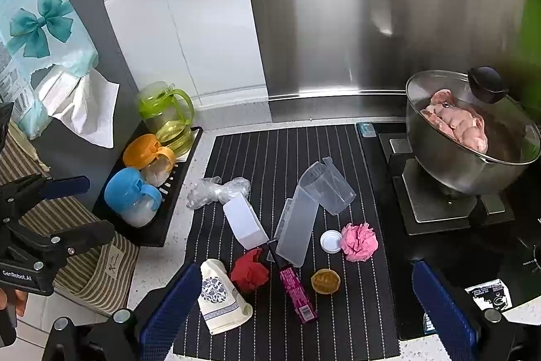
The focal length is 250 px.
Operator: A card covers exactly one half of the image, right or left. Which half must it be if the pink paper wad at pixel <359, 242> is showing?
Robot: Left
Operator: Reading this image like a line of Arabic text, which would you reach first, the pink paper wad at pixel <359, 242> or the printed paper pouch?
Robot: The pink paper wad
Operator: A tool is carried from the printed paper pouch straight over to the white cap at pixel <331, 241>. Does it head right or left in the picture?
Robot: Right
